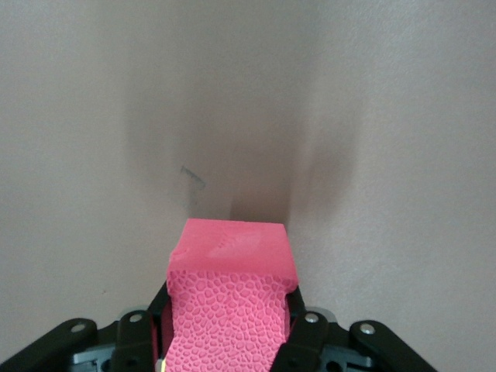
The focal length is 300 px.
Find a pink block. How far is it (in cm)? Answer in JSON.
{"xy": [231, 271], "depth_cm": 13.4}
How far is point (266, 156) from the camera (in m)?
0.188
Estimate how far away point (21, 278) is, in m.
0.246
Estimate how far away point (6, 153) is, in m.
0.224
